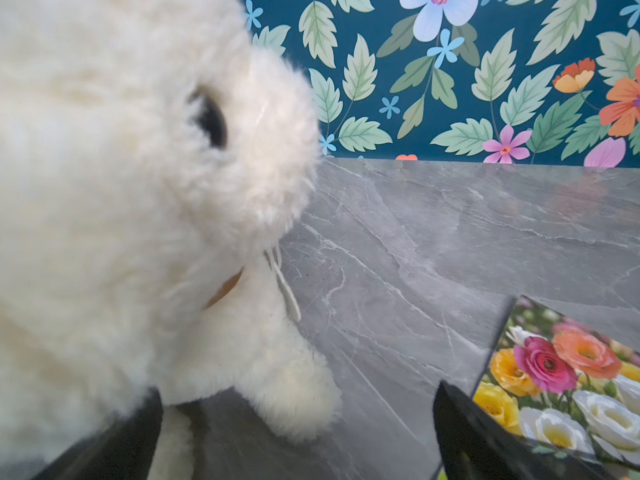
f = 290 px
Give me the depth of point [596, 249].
28.6cm
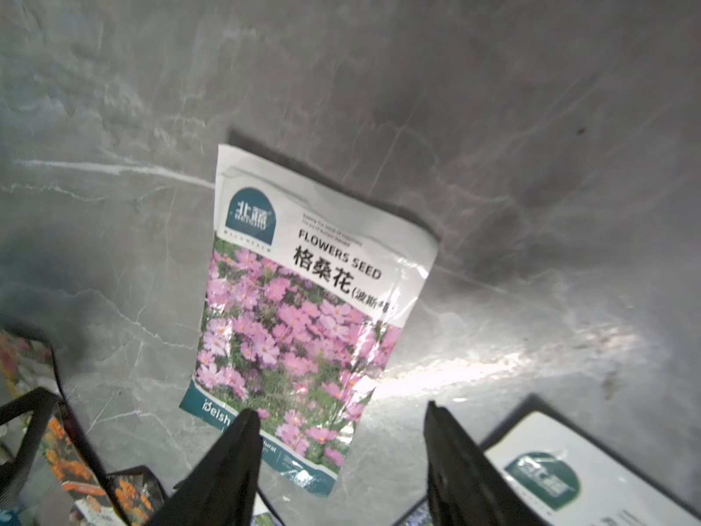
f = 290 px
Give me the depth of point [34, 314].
26.1cm
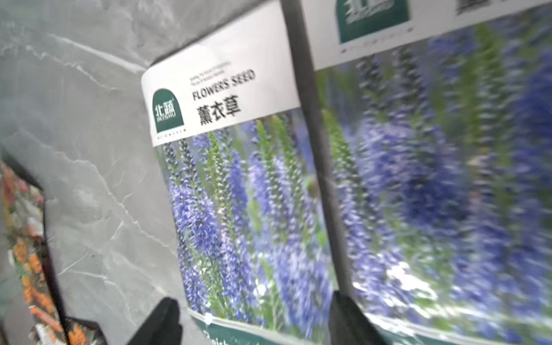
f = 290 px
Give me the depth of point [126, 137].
20.1cm
